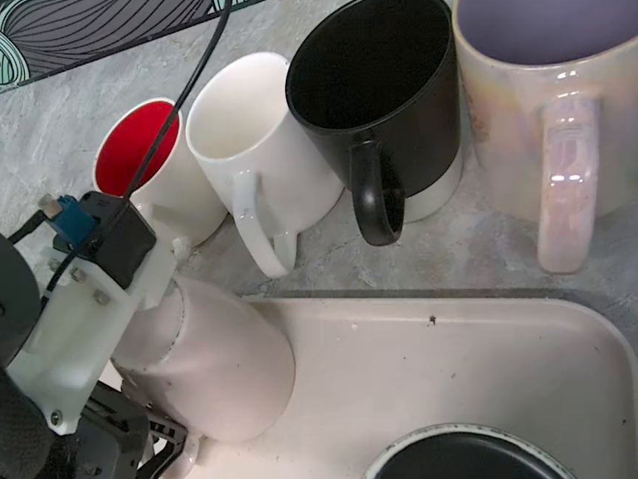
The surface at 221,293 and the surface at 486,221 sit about 6.4 inches from each other.
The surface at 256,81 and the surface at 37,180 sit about 13.8 inches from each other.
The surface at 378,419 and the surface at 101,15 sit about 22.3 inches from each other.
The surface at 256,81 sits 13.4 inches from the camera.
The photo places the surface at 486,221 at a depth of 12.6 inches.
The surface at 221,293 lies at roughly 10.4 inches from the camera.
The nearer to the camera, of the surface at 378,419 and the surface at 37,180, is the surface at 378,419.
